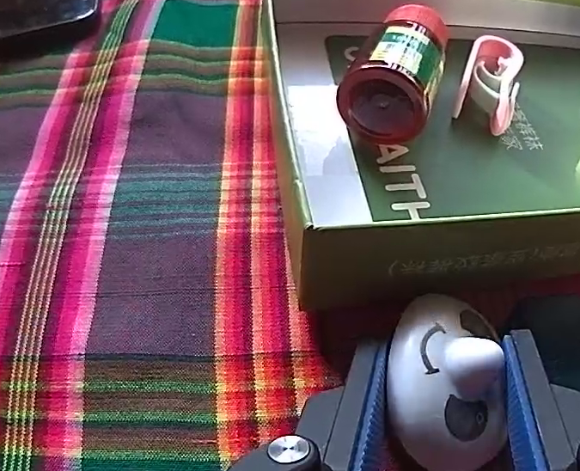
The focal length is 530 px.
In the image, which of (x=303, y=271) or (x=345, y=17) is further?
(x=345, y=17)

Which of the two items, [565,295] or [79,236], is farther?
[79,236]

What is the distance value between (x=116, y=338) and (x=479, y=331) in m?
0.095

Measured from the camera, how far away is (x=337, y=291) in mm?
134

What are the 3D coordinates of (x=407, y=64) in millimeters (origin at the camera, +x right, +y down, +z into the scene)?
(36, -55, 159)

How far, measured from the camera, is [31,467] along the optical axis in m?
0.117

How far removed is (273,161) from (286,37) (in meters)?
0.072

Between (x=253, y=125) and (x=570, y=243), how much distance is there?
0.114 metres

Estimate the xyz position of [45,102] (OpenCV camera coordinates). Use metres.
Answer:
(-0.102, -0.050, 0.194)

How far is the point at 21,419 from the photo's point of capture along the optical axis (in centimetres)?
12.4

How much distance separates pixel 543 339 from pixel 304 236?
0.068m

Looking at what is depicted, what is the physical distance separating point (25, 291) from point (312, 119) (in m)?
0.113

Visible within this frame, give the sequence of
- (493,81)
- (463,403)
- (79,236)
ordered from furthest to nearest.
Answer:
(493,81) → (79,236) → (463,403)

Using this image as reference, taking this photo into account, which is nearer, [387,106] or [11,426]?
[11,426]

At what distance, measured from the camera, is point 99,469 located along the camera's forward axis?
11.8 cm

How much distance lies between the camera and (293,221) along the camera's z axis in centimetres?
13.2

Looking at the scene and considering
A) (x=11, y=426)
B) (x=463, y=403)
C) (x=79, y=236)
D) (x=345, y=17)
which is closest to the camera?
(x=463, y=403)

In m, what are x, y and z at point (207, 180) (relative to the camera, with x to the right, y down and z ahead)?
(-0.027, -0.017, 0.172)

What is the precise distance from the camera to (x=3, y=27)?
20.9 centimetres

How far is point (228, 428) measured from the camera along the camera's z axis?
126 millimetres

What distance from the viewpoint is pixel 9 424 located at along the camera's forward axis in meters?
0.123

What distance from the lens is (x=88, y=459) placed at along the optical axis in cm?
11.9

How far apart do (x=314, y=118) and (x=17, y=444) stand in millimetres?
143
